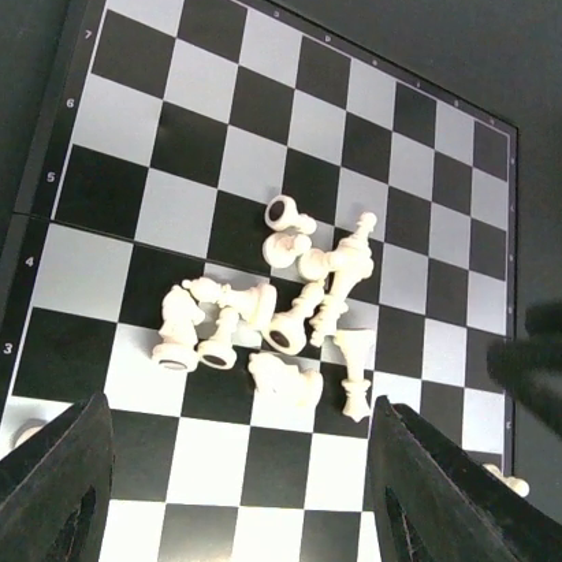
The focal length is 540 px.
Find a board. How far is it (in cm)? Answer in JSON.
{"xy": [200, 104], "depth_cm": 23.8}
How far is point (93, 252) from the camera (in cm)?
20.6
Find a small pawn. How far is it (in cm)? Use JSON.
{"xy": [218, 354], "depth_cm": 20.7}
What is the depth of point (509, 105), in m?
0.370
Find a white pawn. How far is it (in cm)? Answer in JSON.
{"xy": [181, 313], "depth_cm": 20.9}
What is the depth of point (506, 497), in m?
0.060
